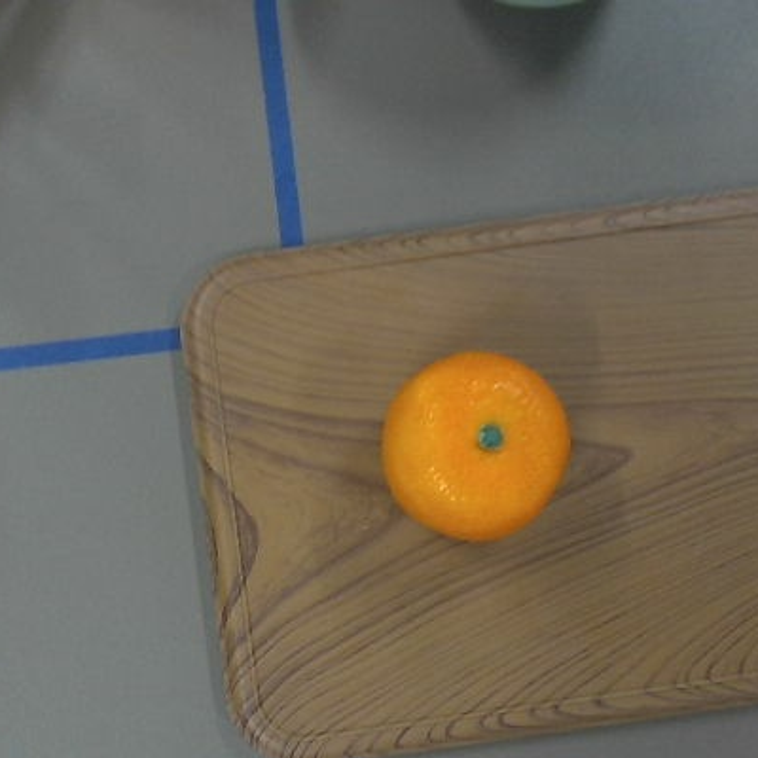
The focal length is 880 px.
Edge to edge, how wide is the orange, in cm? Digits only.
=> 6.9
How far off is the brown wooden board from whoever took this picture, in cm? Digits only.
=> 37.9
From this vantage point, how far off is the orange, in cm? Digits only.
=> 32.6
